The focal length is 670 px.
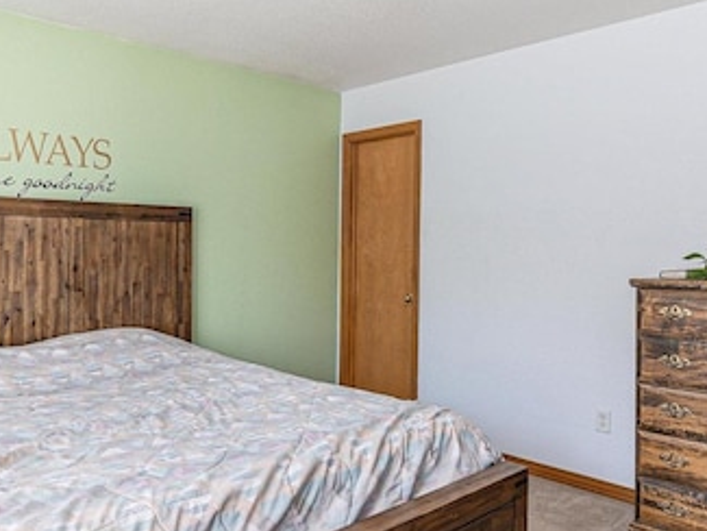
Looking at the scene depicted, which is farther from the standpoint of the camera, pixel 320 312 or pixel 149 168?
pixel 320 312

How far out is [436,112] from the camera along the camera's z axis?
4.07m

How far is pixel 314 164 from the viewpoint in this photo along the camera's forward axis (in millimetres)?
4406

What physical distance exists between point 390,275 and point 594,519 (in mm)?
1907

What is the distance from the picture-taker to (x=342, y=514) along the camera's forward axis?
1667 mm

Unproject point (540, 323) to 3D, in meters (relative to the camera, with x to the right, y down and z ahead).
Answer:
(0.98, 0.31, 3.61)

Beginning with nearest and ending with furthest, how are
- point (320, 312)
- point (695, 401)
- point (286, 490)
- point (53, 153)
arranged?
point (286, 490), point (695, 401), point (53, 153), point (320, 312)

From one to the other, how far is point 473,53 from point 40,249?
2.47 meters

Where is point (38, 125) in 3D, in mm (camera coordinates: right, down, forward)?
(-1485, -655, 3110)

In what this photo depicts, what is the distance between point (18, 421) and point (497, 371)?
2582 millimetres

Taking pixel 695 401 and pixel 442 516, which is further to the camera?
pixel 695 401

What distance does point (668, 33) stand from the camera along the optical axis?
318cm

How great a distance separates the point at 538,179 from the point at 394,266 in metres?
1.10

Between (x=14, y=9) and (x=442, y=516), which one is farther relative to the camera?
(x=14, y=9)

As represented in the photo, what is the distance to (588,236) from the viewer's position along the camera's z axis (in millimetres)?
3430

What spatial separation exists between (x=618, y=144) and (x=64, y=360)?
2.72 meters

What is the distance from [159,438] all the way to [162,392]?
2.03 feet

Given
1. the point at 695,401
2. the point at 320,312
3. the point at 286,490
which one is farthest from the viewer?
the point at 320,312

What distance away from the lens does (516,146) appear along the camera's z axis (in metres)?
3.72

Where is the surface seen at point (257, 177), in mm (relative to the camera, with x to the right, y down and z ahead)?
(-587, -526, 4067)

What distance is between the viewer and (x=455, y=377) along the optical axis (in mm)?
3992

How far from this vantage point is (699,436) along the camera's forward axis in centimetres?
259

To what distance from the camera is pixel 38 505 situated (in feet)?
4.19
